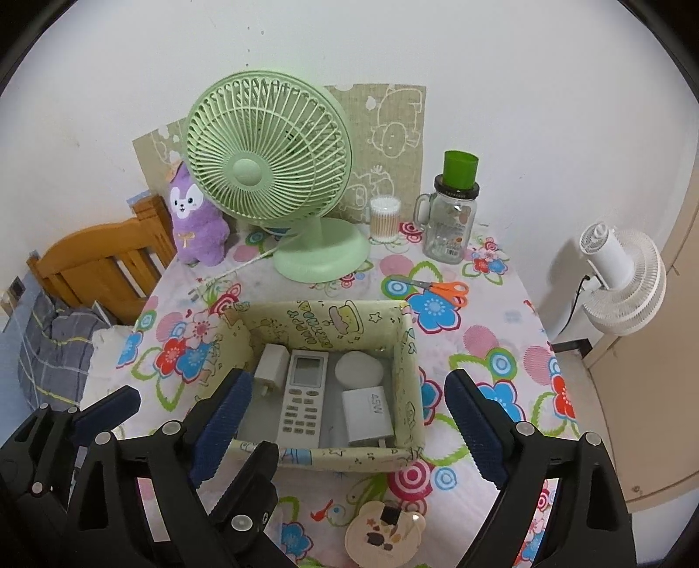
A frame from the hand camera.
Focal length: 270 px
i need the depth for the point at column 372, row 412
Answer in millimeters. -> 250 mm
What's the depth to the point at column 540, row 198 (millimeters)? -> 473 mm
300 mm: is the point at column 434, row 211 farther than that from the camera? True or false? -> true
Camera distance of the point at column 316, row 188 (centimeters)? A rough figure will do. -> 28 cm
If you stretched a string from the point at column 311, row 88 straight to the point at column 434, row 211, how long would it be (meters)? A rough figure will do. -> 0.27 m
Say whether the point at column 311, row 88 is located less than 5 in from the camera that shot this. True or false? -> false
